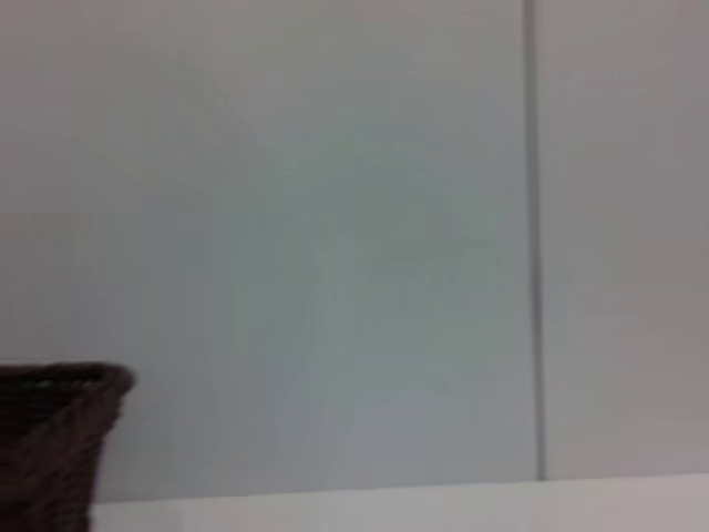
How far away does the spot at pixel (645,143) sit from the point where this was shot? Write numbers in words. forty-six centimetres
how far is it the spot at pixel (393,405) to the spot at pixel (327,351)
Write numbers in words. six centimetres
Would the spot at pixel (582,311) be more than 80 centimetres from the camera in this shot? nope
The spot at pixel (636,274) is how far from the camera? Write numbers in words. forty-six centimetres
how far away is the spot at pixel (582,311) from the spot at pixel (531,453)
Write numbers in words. ten centimetres
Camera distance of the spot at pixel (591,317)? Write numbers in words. forty-six centimetres
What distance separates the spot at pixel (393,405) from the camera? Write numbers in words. forty-six centimetres
